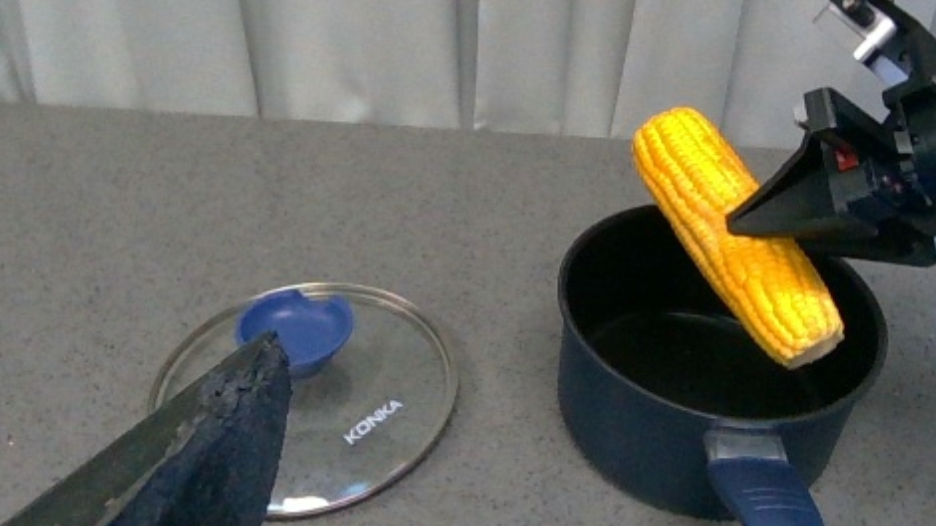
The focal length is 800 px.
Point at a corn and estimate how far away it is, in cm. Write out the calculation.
Position in the image: (731, 234)
Edges: (656, 116), (816, 359)
Apparent size = √((816 - 656)² + (359 - 116)²) = 291 px
Real size ≈ 14.4 cm
Distance = focal length · real size / apparent size = 800 · 14.4 / 291 = 39.6 cm
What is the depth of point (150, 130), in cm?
69.7
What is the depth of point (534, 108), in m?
0.717
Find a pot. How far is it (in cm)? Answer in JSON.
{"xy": [672, 431], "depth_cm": 36.7}
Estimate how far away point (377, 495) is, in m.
0.406
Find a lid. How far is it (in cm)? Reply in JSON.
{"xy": [333, 393], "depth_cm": 45.8}
